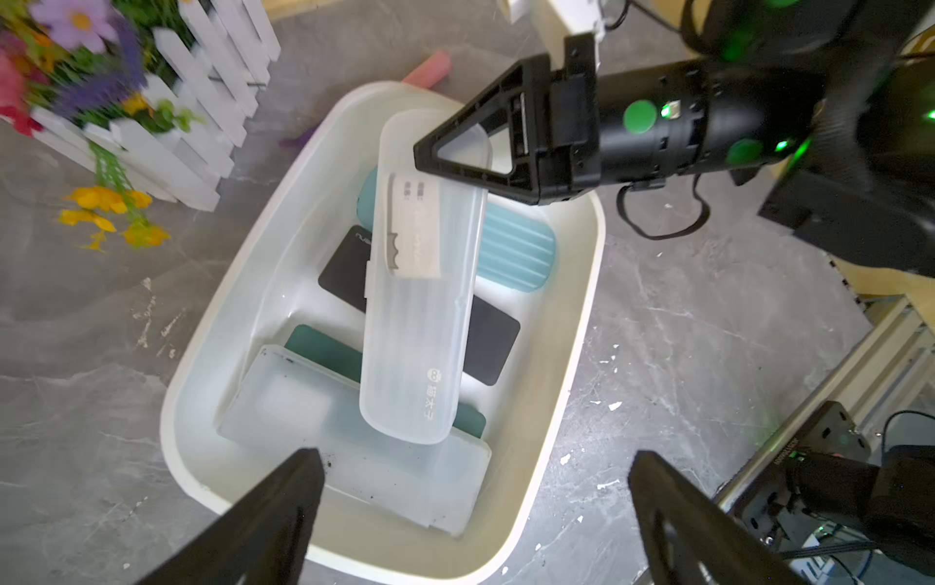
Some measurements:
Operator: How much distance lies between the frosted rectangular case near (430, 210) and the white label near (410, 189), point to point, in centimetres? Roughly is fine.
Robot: roughly 2 cm
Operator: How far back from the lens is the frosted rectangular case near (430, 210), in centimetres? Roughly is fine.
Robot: roughly 21 cm
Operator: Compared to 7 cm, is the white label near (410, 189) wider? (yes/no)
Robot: no
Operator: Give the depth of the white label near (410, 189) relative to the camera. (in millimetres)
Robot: roughly 211 mm
